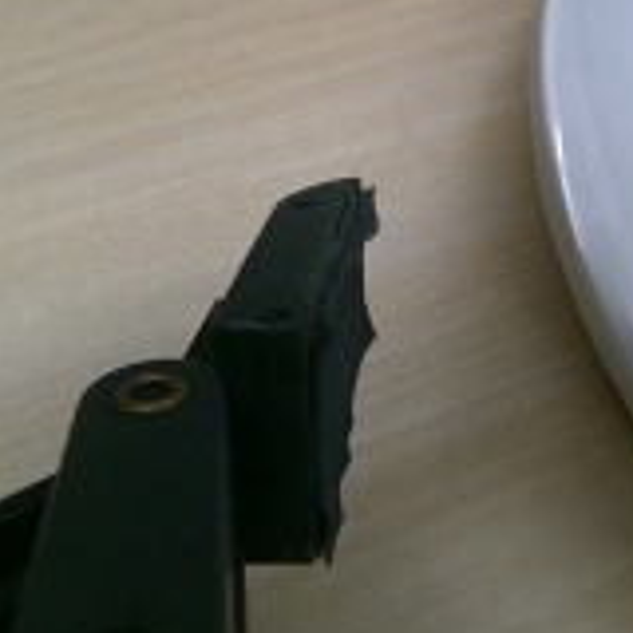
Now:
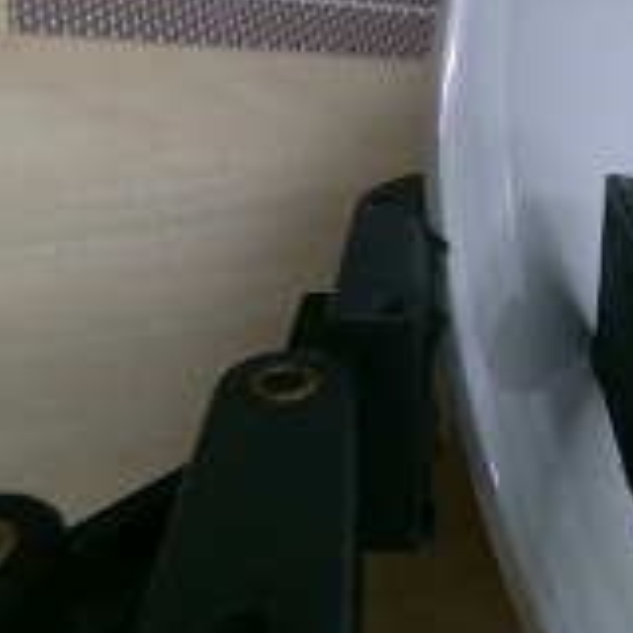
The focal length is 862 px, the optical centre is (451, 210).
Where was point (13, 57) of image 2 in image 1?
out of view
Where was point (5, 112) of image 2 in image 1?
out of view
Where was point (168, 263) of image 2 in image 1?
out of view
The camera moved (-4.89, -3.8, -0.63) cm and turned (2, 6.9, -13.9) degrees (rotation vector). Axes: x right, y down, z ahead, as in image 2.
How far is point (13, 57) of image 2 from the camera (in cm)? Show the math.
Match in image 1: out of view, so can't triangulate
Estimated depth ≈ 13.5 cm
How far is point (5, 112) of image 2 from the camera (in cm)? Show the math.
Match in image 1: out of view, so can't triangulate
Estimated depth ≈ 13.1 cm
